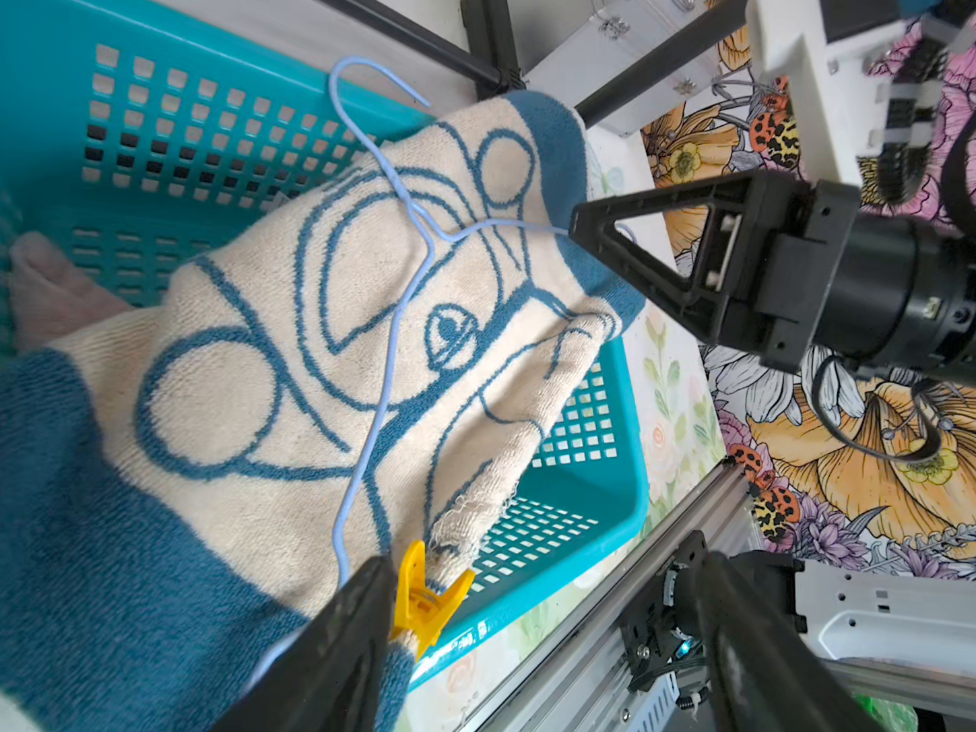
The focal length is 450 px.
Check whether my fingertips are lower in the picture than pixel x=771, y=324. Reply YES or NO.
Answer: YES
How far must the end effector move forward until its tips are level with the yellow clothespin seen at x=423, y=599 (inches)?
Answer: About 2.3 in
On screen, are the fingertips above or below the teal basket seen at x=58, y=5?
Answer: Below
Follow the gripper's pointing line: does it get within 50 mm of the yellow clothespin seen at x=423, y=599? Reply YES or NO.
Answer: NO
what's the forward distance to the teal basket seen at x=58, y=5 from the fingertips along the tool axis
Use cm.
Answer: About 12.2 cm
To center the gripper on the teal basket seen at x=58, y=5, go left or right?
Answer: Left
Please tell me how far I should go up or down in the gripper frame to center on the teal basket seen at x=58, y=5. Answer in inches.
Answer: Up: 4.3 in
